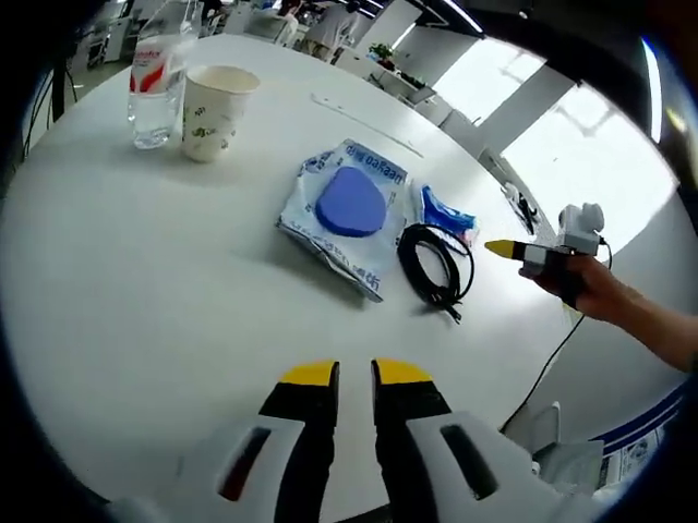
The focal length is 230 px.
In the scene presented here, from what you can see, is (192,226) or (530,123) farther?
(530,123)

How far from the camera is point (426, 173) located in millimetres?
452

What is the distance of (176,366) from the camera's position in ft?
0.30

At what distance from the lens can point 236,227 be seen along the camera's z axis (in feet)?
0.53

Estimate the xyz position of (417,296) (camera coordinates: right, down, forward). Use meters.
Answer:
(0.064, 0.039, 0.232)

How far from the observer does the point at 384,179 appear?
11.69 inches

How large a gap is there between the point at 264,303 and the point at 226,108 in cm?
15.2

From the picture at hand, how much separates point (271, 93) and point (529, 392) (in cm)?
71.3

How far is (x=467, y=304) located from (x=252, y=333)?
0.27m

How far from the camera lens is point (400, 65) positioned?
409.3 centimetres

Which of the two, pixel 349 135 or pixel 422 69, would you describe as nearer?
pixel 349 135

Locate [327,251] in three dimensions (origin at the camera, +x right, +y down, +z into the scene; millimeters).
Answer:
(-20, -6, 166)

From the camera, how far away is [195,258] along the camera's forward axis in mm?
131

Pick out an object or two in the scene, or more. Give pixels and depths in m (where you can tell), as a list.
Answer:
- water bottle [153,85]
- cable [434,265]
- round white table [142,272]
- pouch [347,210]: 0.222 m
- paper cup [209,110]: 0.122 m
- flowered packet [445,214]: 0.330 m

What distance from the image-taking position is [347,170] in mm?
260

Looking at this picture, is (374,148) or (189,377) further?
(374,148)

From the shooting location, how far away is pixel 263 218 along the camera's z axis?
0.587ft

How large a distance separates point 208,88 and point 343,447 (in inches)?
10.61
